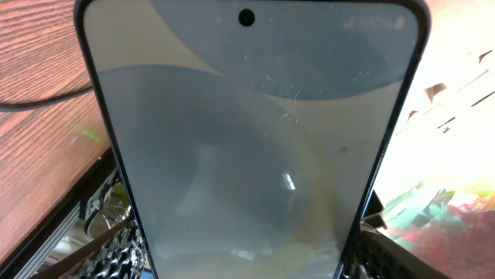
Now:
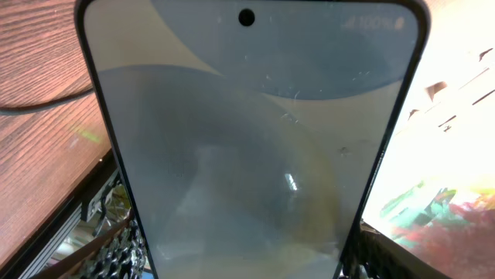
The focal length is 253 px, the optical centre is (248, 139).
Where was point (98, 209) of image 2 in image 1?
[96, 208]
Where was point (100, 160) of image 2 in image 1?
[99, 158]
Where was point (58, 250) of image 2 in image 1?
[56, 249]
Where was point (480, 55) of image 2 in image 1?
[480, 57]
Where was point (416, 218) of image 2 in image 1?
[414, 219]
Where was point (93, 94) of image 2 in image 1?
[92, 92]
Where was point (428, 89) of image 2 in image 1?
[427, 90]
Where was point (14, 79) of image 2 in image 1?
[13, 75]
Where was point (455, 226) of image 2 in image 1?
[453, 228]
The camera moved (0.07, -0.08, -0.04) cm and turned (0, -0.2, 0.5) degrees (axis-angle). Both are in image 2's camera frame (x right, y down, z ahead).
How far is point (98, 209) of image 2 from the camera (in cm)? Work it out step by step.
In image 1: (96, 208)
Lens distortion: small
Corrected for the turn = (96, 208) rotated by (0, 0.2, -0.5) degrees = (98, 209)
Shift in x = 98 - 98 = 0 px, too small to triangulate
Depth by eye ~ 38.0 cm
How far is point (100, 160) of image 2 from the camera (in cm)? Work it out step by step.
In image 1: (99, 158)
Lens distortion: small
Corrected for the turn = (99, 158) rotated by (0, 0.2, -0.5) degrees = (100, 159)
Shift in y = 159 - 160 = -1 px, too small to triangulate
Depth by eye ~ 38.2 cm
